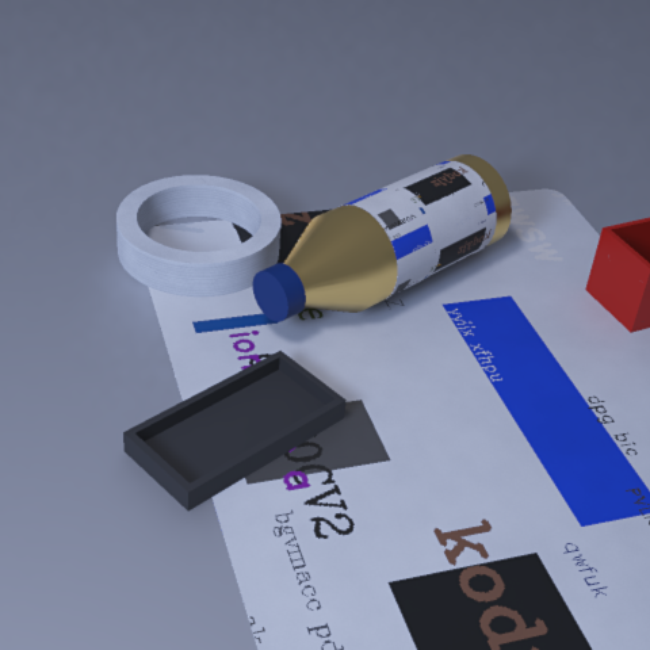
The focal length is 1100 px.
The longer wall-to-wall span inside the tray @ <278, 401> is 9.5 centimeters.
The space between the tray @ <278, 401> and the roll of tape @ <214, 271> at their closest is 7.3 centimeters.
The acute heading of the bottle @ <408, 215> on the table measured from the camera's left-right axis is 43 deg.
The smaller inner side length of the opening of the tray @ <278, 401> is 4.3 centimeters.
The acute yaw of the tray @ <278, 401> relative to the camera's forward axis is 43 deg.
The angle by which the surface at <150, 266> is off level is 90 deg.
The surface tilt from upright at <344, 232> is 61 deg.
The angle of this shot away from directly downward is 52 deg.
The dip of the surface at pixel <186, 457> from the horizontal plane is 0 deg.
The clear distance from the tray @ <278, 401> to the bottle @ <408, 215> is 1.8 centimeters.
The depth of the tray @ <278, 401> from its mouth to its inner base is 0.9 centimeters.
